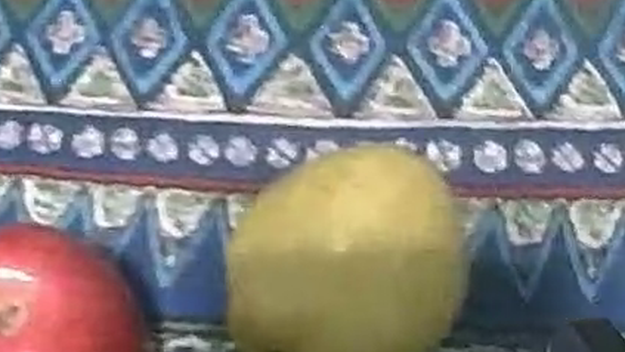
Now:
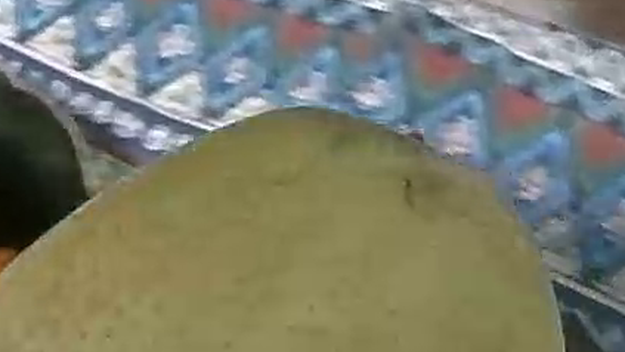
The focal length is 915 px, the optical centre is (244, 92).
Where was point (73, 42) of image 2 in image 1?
out of view
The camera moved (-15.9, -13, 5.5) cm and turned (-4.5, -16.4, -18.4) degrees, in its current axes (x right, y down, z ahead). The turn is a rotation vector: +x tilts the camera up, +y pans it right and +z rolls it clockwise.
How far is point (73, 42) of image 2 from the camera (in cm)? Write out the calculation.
Match in image 1: out of view, so can't triangulate
Depth by eye ≈ 42.2 cm
